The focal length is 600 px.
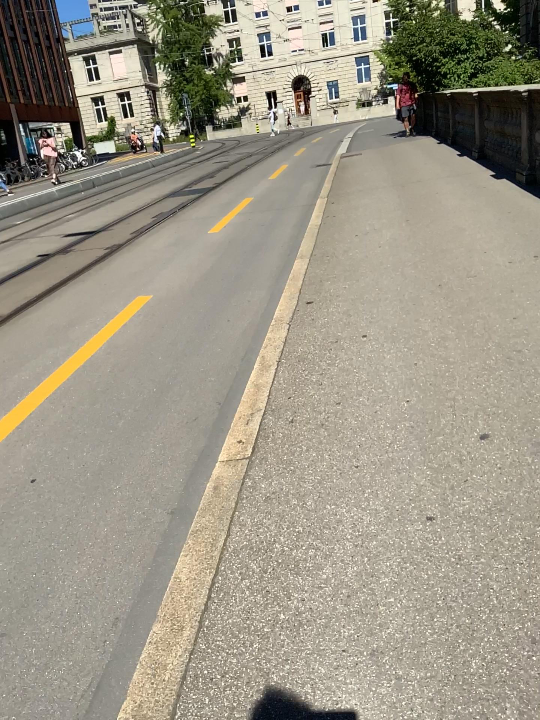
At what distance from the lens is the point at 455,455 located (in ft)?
7.75

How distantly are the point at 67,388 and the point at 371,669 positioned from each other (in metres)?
2.91

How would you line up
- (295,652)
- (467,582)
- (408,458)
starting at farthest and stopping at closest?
(408,458) > (467,582) > (295,652)

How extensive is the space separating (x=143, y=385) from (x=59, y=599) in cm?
177

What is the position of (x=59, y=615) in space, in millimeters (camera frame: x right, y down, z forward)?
(-717, 873, 2025)

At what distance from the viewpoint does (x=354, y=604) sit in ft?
5.74

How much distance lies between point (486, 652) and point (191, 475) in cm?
151

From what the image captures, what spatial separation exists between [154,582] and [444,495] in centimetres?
107

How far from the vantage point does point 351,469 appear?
2393 mm

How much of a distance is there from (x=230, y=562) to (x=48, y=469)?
1.34 meters

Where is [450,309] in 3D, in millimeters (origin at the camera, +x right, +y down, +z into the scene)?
(1157, -314, 3871)

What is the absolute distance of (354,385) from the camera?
10.1 feet

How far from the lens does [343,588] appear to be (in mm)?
1820

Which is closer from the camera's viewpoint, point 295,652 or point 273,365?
point 295,652

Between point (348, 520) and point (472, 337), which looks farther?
point (472, 337)

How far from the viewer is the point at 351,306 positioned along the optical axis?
166 inches

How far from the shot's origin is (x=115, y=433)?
319 cm

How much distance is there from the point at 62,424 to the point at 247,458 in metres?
1.33

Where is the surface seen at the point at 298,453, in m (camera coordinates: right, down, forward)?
(0.12, 0.41, 2.58)

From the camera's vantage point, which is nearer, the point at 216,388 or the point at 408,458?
the point at 408,458

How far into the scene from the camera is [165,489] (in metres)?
2.63

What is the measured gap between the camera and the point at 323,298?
4512 mm

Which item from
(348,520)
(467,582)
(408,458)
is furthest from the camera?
(408,458)
